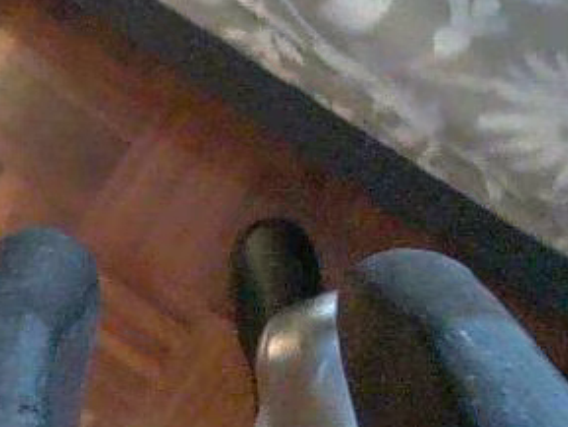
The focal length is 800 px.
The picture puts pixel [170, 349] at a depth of 641 mm.
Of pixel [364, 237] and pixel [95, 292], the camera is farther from pixel [364, 237].
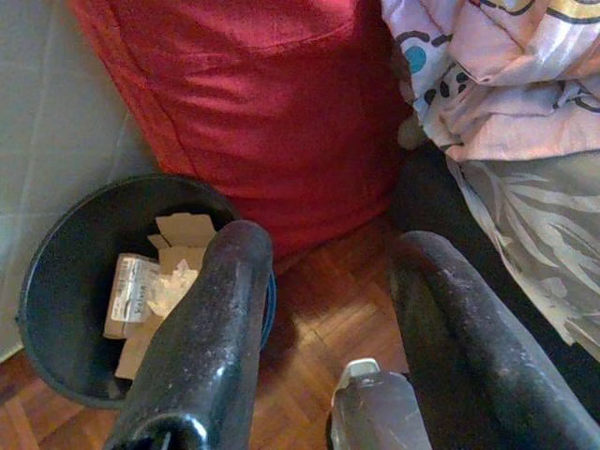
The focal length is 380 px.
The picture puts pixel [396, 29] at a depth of 383 mm.
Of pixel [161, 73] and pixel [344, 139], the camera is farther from pixel [344, 139].
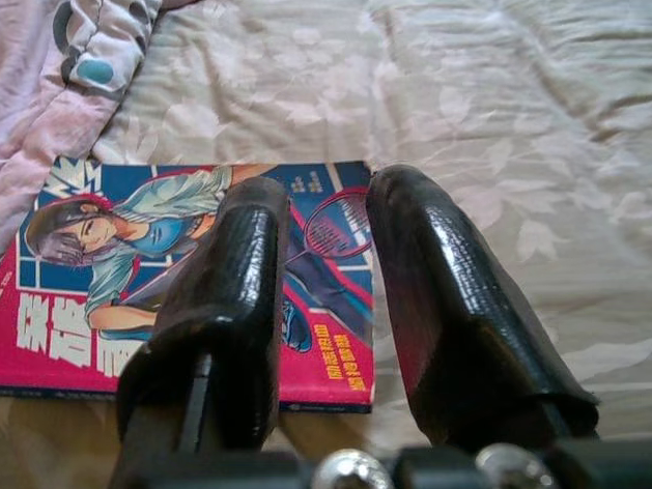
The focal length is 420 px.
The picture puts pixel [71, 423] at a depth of 193 mm.
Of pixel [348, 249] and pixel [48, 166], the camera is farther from pixel [48, 166].
